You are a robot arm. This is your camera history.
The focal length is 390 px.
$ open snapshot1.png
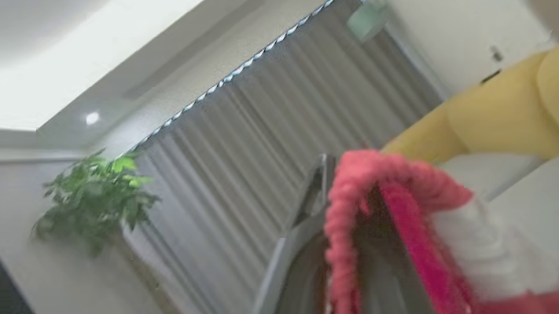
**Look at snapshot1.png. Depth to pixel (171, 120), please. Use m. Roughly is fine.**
3.8

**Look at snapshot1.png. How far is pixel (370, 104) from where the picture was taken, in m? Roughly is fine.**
3.5

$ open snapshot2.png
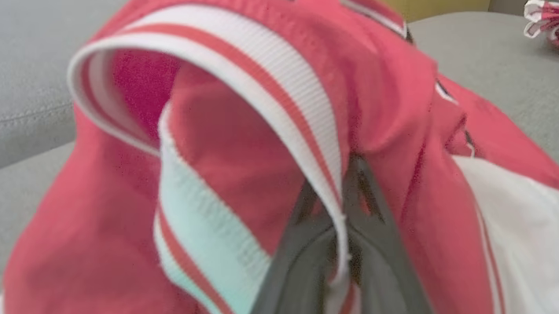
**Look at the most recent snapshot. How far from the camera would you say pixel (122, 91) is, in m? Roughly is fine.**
0.1

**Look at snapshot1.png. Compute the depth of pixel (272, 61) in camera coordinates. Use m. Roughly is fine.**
3.6

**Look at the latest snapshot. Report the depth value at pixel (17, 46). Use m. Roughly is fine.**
0.5

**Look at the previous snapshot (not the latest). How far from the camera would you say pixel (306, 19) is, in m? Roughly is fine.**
3.6

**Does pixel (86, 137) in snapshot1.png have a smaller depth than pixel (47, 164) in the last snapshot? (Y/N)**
N

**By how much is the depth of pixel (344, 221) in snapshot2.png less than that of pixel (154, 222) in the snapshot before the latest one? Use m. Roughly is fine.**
3.7

